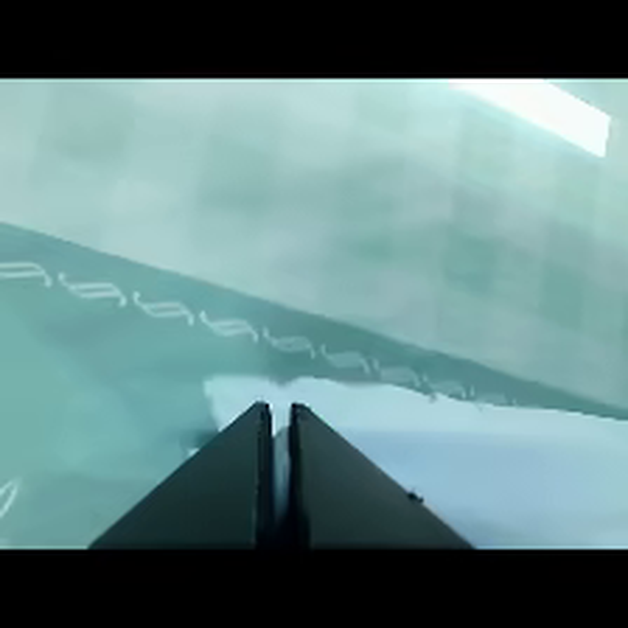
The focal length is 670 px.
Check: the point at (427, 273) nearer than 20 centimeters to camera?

no

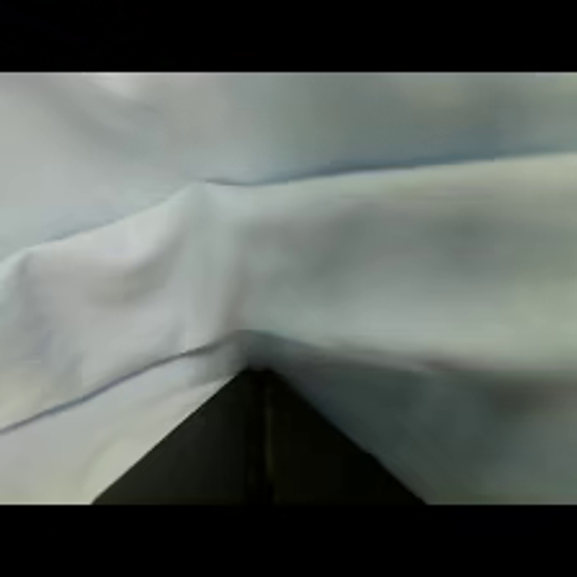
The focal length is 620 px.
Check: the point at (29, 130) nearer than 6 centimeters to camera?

no

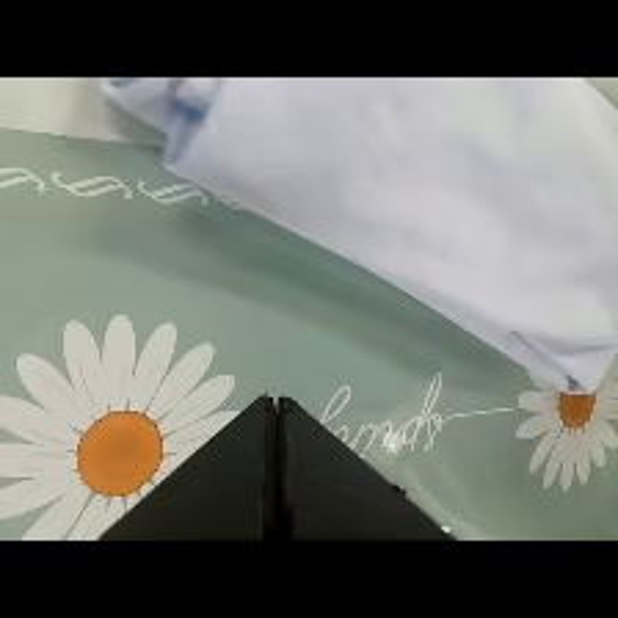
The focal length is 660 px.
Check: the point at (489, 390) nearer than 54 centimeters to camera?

yes

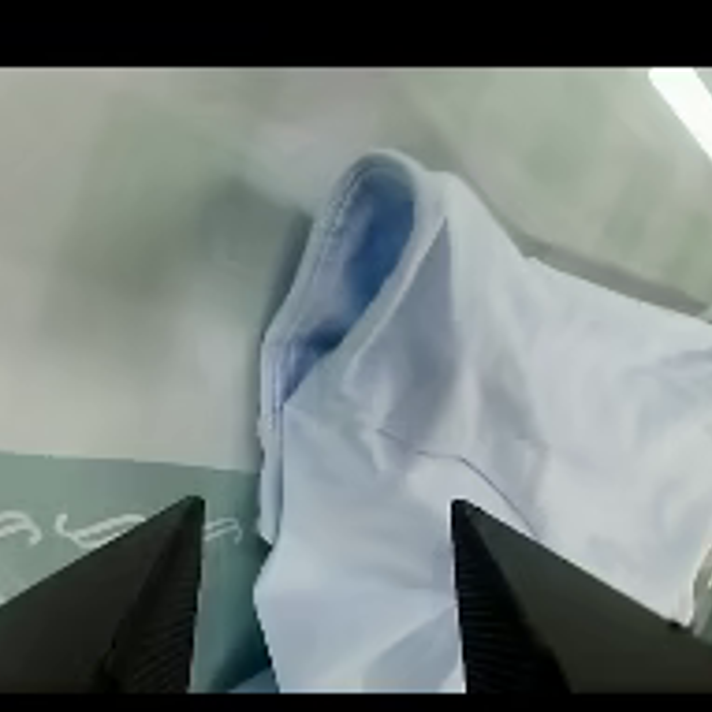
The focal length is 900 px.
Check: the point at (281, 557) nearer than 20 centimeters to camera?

no

